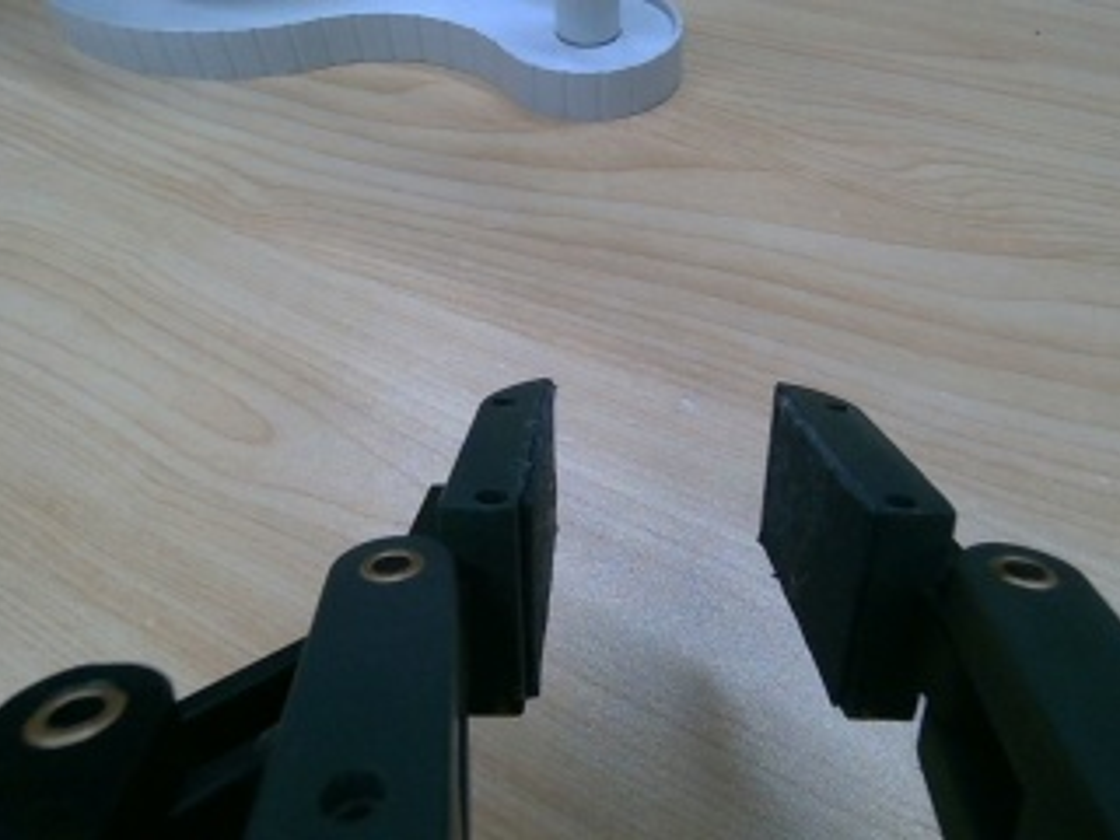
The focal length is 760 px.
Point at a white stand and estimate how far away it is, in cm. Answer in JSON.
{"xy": [579, 57], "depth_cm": 22.2}
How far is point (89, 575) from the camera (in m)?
0.14
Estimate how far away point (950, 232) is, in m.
0.20
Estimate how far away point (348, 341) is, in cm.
17.2
